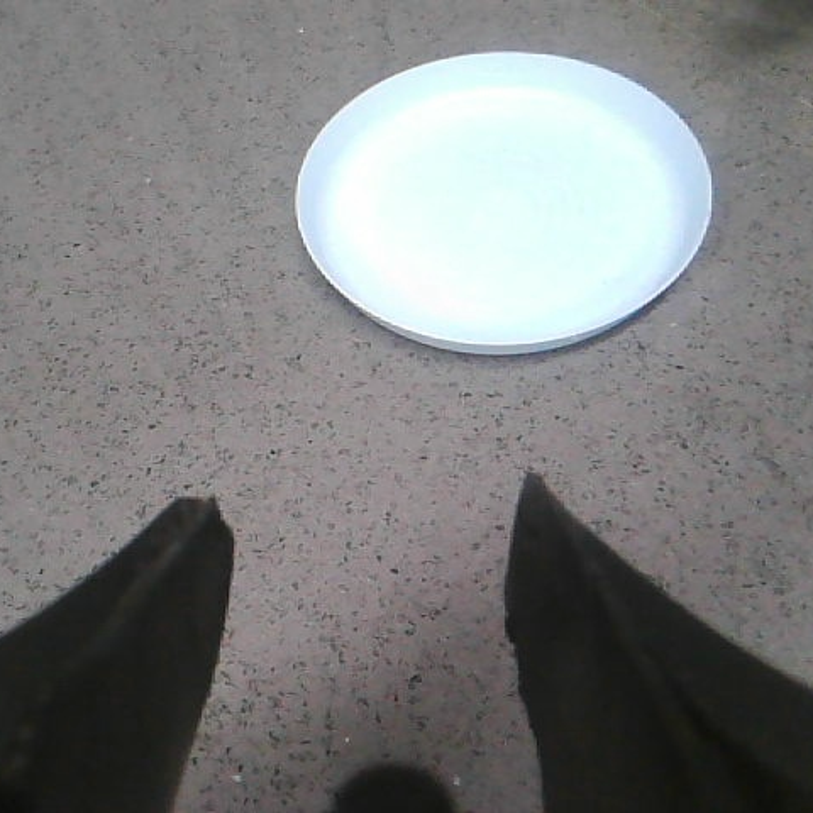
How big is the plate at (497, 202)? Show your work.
Actual size ≈ 18.2 cm
Edge pixels: (297, 203), (710, 203)
Size in the image = 710 − 297 = 413 px
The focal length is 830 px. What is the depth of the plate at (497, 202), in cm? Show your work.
Depth = focal length × actual size / size in the image = 830 × 18.2 / 413 = 36.6 cm
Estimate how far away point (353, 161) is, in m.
0.411
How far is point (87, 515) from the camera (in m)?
0.324
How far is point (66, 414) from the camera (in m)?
0.353
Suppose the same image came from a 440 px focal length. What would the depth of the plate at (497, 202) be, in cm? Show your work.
Depth = focal length × actual size / size in the image = 440 × 18.2 / 413 = 19.4 cm
